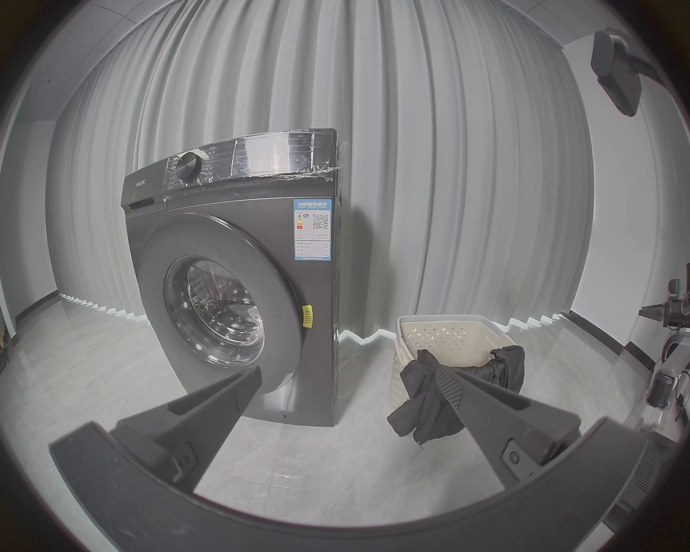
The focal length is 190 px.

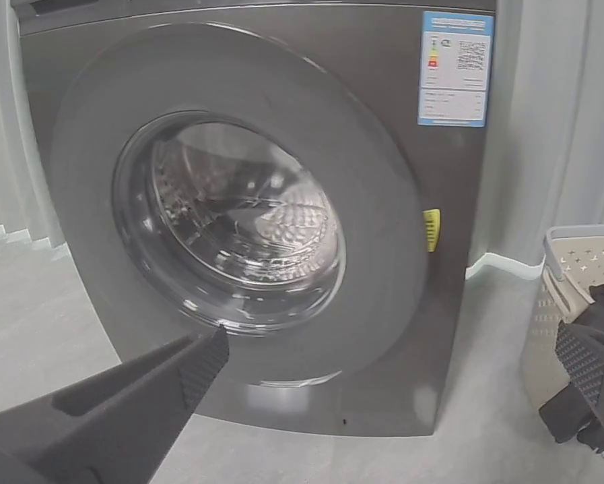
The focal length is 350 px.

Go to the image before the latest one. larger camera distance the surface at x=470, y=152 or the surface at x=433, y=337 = the surface at x=470, y=152
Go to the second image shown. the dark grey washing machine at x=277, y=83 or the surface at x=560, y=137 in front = the dark grey washing machine at x=277, y=83
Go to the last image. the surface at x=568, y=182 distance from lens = 34.2 inches
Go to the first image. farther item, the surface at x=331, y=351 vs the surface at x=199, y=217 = the surface at x=331, y=351
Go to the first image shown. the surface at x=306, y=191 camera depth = 12.0 inches
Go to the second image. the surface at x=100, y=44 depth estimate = 13.6 inches
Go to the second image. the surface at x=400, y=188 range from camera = 12.2 inches
